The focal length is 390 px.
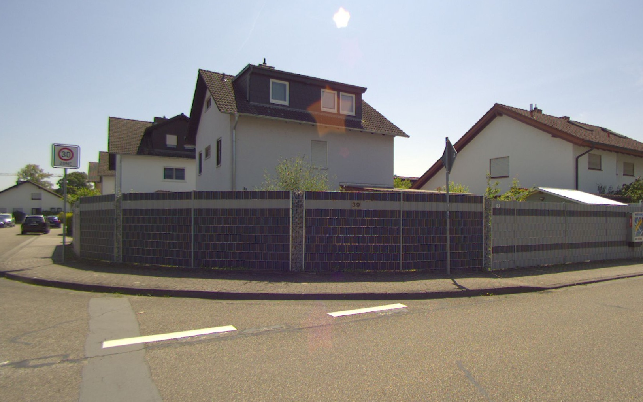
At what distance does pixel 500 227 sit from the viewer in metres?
10.5

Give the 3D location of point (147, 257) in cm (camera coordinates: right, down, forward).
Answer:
(-448, 141, 1026)

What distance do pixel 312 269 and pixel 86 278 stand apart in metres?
4.76

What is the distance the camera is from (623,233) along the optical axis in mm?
13692

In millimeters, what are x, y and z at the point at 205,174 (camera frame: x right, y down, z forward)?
(-6126, -1363, 20998)

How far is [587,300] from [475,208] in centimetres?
371

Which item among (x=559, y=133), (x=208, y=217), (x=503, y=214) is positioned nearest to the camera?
(x=208, y=217)

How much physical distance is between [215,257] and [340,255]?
301 cm

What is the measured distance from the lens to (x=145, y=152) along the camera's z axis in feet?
112

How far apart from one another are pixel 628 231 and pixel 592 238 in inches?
83.8

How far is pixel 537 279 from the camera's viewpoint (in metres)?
8.88

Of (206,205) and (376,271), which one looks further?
(206,205)

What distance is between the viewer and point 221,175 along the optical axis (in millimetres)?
17992

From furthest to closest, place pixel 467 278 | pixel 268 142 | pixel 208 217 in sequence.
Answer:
pixel 268 142, pixel 208 217, pixel 467 278

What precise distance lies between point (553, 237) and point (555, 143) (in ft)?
39.9

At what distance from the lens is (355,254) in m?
9.24

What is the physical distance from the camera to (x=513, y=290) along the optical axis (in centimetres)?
779

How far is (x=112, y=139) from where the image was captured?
1325 inches

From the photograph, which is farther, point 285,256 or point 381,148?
point 381,148

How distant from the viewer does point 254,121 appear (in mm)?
17787

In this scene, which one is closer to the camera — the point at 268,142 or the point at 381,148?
the point at 268,142

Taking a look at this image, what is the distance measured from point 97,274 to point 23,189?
289 ft

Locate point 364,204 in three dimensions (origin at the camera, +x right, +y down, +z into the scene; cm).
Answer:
(104, 8, 926)
